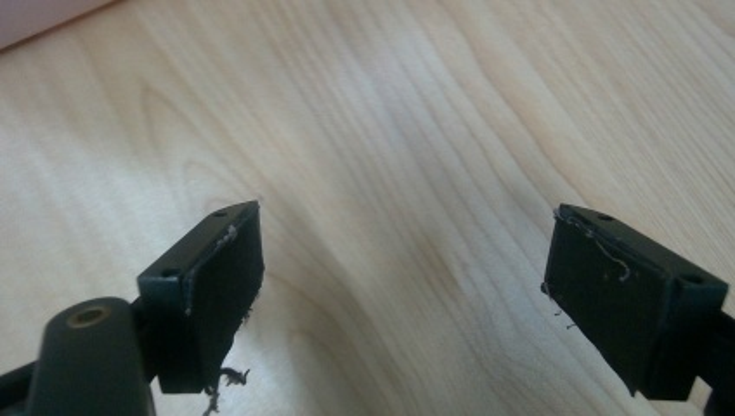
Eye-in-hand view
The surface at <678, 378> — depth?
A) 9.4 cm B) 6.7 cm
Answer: B)
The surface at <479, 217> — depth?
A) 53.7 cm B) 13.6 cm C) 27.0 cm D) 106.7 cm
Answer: B)
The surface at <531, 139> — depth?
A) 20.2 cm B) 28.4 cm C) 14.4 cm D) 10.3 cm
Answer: C)
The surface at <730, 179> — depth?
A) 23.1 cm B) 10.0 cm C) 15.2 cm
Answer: C)
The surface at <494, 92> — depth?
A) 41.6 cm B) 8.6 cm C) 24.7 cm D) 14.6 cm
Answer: D)
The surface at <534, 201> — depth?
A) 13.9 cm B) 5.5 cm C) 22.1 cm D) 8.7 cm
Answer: A)
